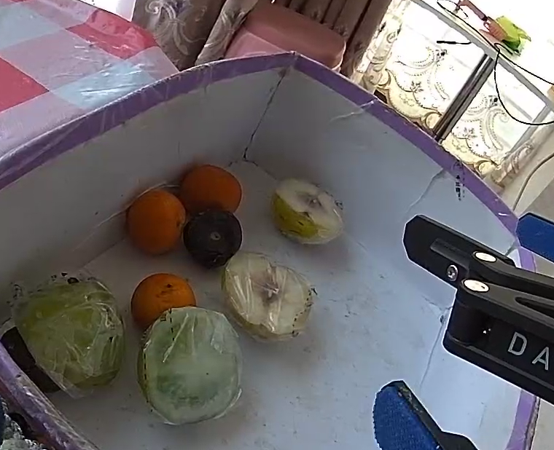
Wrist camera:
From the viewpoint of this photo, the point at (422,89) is 173.1 cm away.
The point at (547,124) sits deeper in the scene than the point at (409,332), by 111.8 cm.
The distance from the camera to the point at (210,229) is 29.8 cm.
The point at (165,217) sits 28.0 cm from the camera.
